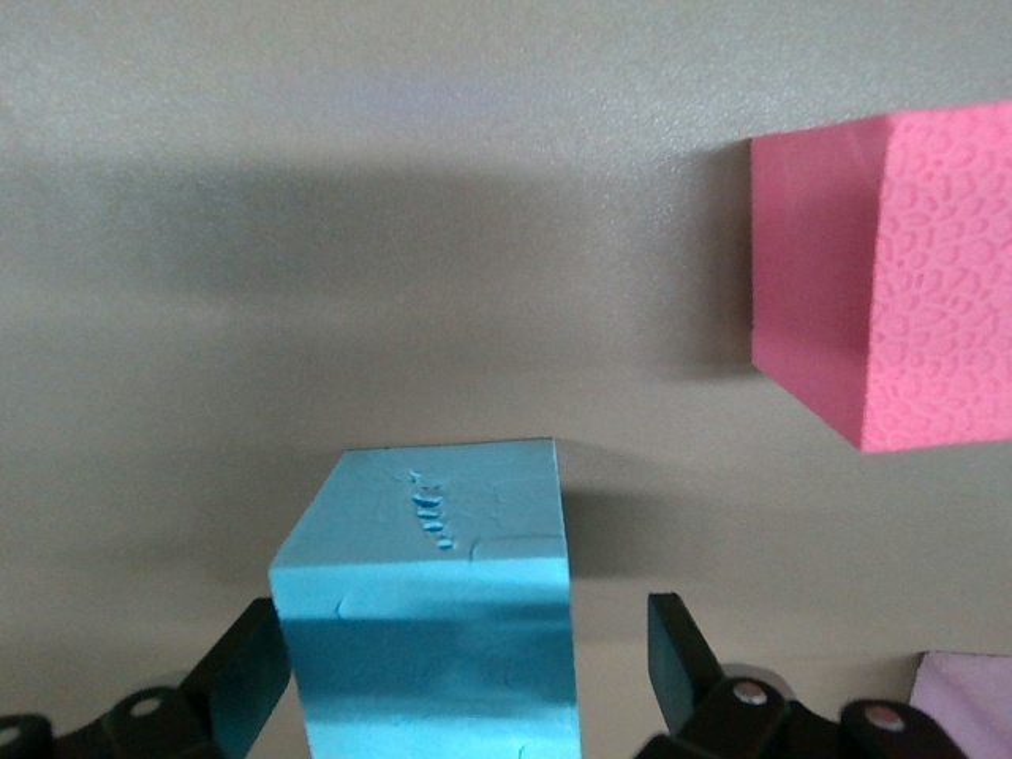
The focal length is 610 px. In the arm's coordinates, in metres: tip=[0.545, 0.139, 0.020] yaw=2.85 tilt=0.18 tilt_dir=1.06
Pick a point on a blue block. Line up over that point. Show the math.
Blue block: pixel (427, 633)
Spot straight below the gripper: (469, 604)
Offset right in the picture ≈ -0.005 m
Offset up in the picture ≈ 0.019 m, ignoring height (the point only appears below the landing spot because of the viewpoint)
Picture right, in the arm's axes = (cos(yaw), sin(yaw)) = (cos(2.85), sin(2.85)) = (-0.958, 0.287)
Picture up, in the arm's axes = (-sin(yaw), cos(yaw)) = (-0.287, -0.958)
Move = offset right × picture right + offset up × picture up = -0.005 × (-0.958, 0.287) + 0.019 × (-0.287, -0.958) = (-0.001, -0.020) m
New position = tip + move = (0.545, 0.139) + (-0.001, -0.020) = (0.544, 0.119) m
Length of the move = √((-0.001)² + (-0.020)²) = 0.02002 m
Lined up already (within 0.02 m)? 0.02002 ≥ 0.02, so no
